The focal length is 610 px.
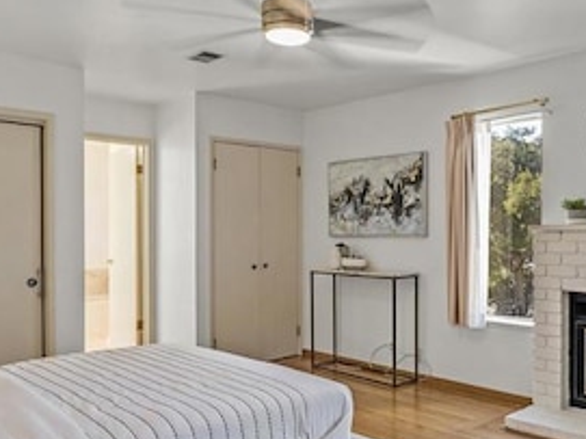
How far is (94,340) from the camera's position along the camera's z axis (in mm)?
6972

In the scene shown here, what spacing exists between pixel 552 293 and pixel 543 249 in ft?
1.00

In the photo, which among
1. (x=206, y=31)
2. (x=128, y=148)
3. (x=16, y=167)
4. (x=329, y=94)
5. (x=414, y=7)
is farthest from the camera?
(x=128, y=148)

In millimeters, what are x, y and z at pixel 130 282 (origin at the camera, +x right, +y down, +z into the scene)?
(-1548, 635, 6514)

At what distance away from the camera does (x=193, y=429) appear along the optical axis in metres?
2.24

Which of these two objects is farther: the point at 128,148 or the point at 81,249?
the point at 128,148

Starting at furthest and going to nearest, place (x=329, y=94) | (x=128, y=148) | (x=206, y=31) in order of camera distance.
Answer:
(x=128, y=148) > (x=329, y=94) > (x=206, y=31)

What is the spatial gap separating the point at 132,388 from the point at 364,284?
3283 millimetres

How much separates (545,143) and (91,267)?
194 inches

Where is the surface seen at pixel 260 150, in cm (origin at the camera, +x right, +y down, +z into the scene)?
(-26, -66, 606)

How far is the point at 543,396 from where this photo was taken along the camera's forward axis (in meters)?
3.96

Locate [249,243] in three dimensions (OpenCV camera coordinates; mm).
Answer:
(-360, 230, 5975)

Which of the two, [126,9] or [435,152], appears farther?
[435,152]

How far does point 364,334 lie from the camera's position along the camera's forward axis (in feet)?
18.7

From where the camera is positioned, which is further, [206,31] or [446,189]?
[446,189]

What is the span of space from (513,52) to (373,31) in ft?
3.53

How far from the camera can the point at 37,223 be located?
4.73m

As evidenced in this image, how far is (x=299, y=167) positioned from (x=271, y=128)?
522mm

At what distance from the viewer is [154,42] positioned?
4.15m

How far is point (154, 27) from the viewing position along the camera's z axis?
3845 millimetres

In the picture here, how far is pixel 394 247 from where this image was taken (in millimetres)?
5435

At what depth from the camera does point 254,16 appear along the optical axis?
354 centimetres

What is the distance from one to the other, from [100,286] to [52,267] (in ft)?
7.74
